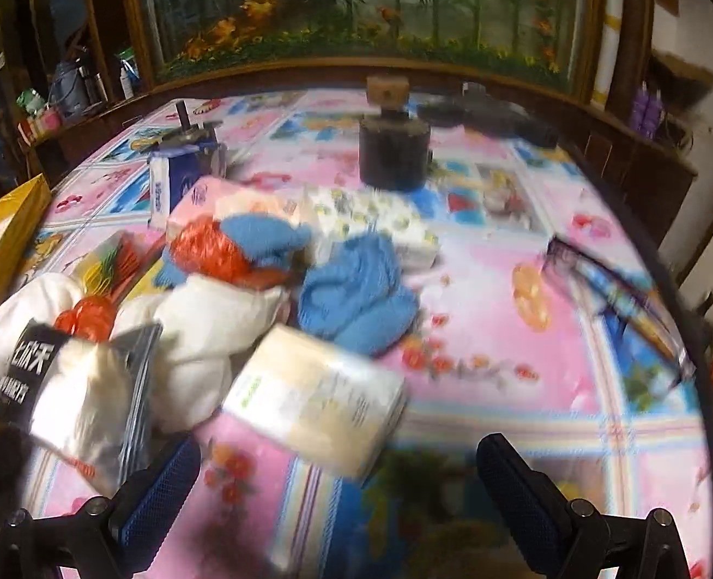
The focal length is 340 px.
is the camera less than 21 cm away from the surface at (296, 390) Yes.
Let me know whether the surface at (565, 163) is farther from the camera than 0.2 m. Yes.
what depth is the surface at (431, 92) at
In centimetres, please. 56.3
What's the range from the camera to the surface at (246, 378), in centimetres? 13.7
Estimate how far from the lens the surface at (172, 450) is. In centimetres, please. 8.2
